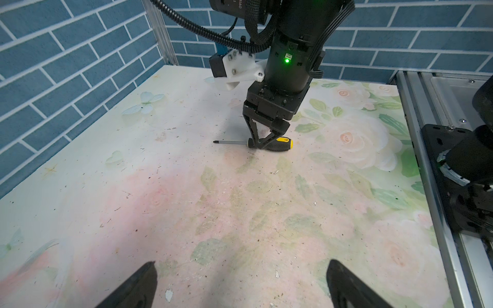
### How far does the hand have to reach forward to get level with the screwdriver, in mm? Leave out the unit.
237

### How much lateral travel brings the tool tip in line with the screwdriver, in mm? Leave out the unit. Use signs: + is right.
78

